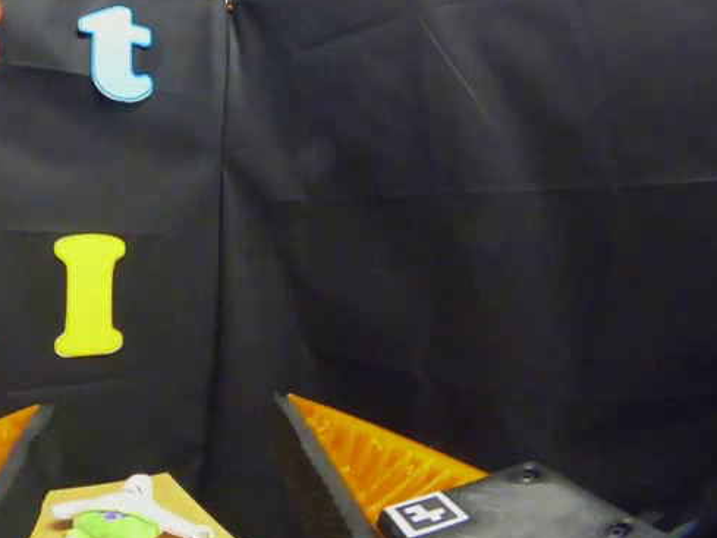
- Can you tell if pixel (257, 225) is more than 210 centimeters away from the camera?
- nope
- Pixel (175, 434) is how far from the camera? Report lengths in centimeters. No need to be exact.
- 114 centimeters or so.
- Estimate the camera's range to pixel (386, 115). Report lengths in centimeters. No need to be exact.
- 80 centimeters or so.
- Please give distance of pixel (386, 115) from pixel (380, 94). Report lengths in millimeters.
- Approximately 45 millimeters.
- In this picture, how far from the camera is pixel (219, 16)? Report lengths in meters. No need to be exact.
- I'd estimate 1.06 meters.
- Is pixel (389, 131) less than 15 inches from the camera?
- nope
